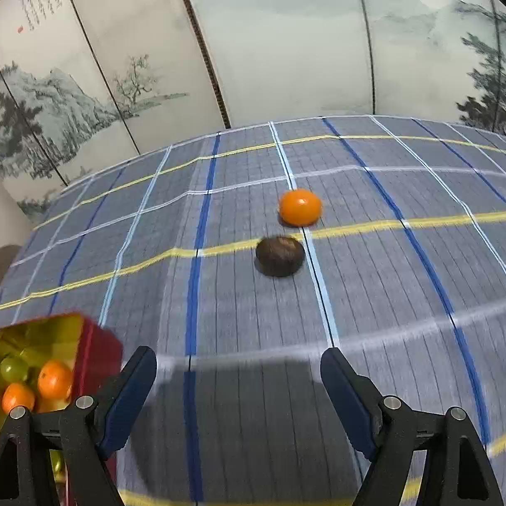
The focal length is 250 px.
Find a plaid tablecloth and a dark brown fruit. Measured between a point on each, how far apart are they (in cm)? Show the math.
Plaid tablecloth: pixel (382, 291), depth ≈ 17.3 cm
Dark brown fruit: pixel (280, 255), depth ≈ 18.7 cm
Gap in the image plane ≈ 8.4 cm
Depth gap = 18.7 − 17.3 = 1.4 cm
Distance = √(gap in the image plane² + depth gap²) = √(8.4² + 1.4²) = 8.5 cm
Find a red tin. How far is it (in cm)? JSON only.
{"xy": [99, 353], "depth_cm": 16.9}
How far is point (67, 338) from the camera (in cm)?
20.9
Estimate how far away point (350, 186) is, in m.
0.26
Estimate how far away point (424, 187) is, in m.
0.23
